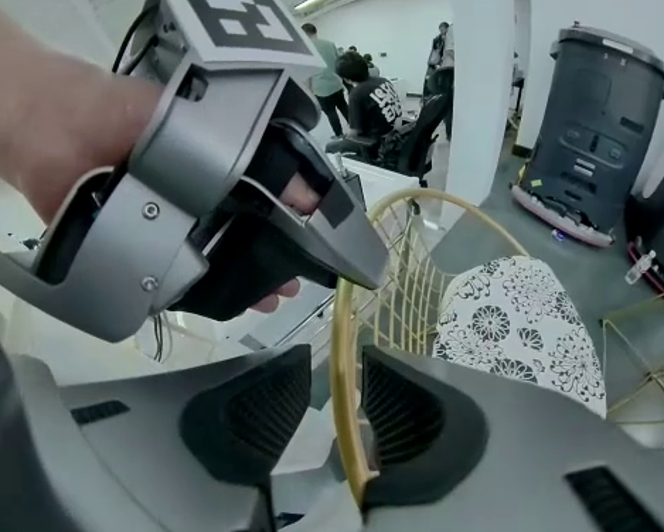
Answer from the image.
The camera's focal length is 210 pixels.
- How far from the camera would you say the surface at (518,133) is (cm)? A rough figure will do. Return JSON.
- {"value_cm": 120}
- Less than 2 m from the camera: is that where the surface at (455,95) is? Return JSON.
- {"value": true}
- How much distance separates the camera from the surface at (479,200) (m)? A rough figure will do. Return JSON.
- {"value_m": 1.08}
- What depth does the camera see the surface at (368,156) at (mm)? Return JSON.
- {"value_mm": 1335}
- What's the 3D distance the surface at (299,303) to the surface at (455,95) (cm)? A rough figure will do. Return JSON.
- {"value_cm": 116}
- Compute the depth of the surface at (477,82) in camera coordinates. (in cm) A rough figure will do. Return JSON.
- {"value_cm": 63}
